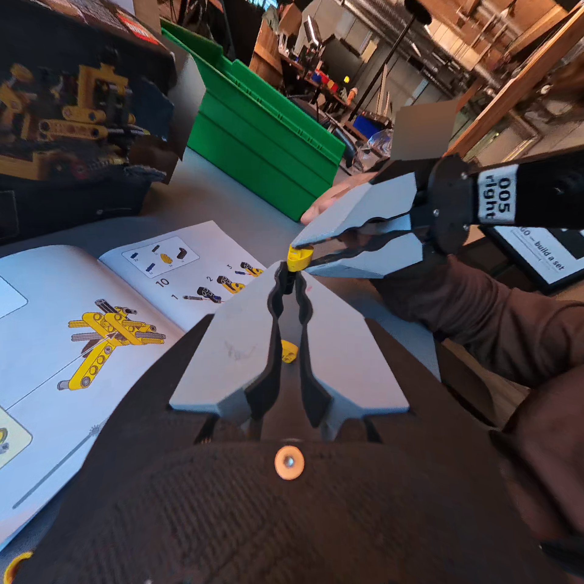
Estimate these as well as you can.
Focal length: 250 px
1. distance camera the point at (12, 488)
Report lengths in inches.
3.4in.
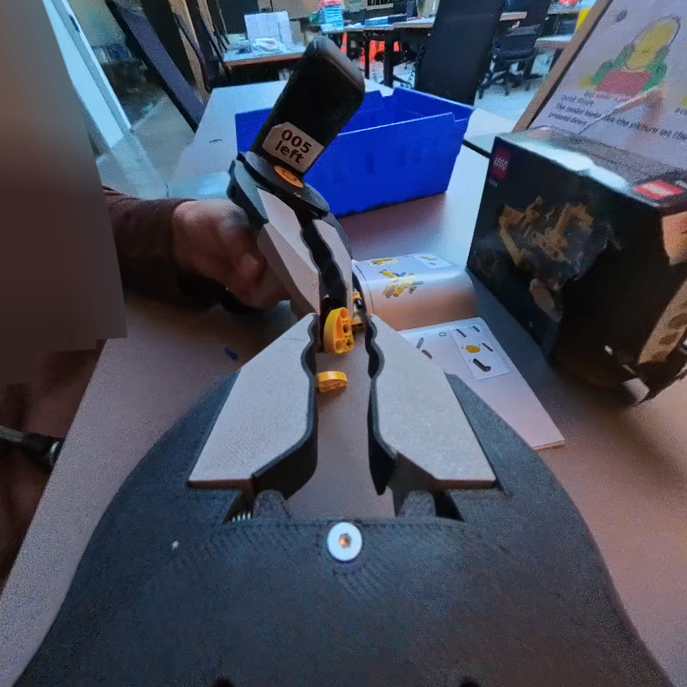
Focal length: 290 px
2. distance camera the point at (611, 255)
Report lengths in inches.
6.4in.
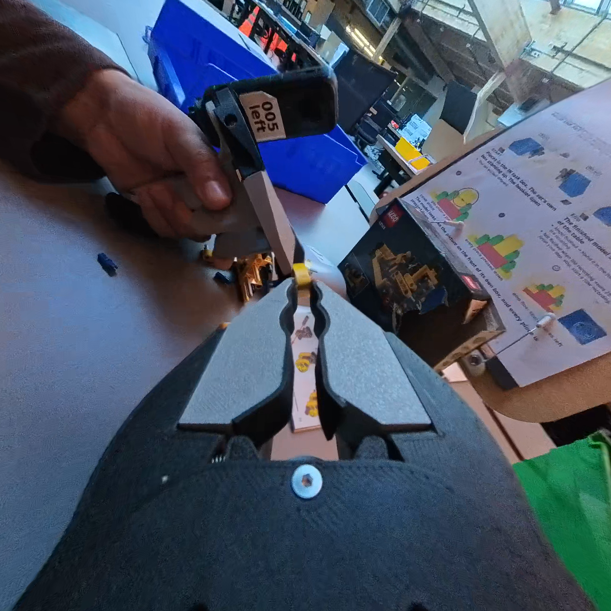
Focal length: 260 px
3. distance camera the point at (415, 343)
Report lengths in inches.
10.4in.
